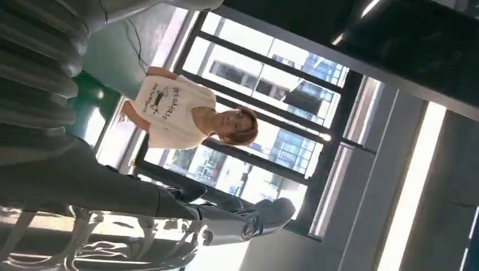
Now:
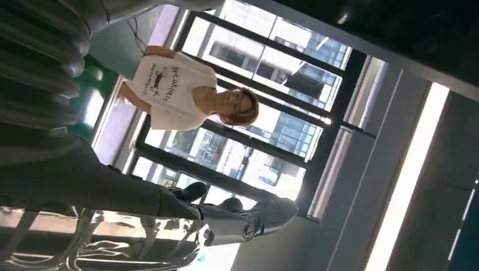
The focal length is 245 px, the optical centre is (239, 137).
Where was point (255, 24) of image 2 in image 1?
[254, 44]
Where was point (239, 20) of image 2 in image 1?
[239, 39]
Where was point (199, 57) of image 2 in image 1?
[199, 75]
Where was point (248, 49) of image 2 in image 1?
[247, 68]
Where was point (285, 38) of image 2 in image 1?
[283, 56]
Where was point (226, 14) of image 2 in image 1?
[225, 34]
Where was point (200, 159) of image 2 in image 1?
[200, 176]
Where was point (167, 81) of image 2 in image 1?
[167, 99]
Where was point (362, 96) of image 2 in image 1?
[360, 113]
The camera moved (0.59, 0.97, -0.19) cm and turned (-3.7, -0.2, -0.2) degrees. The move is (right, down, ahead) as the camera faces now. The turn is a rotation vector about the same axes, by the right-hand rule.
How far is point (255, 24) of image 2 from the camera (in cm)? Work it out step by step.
Match in image 1: (254, 44)
Lens distortion: small
Without the rotation = (254, 44) rotated by (3.7, 0.2, 0.2) degrees = (256, 25)
Parallax in x = 256 - 255 = 1 px, too small to triangulate
Estimated depth ≈ 305.0 cm
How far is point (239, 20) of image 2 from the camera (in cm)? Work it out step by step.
Match in image 1: (239, 39)
Lens distortion: small
Without the rotation = (239, 39) rotated by (3.7, 0.2, 0.2) degrees = (240, 20)
Parallax in x = 240 - 239 = 1 px, too small to triangulate
Estimated depth ≈ 304.5 cm
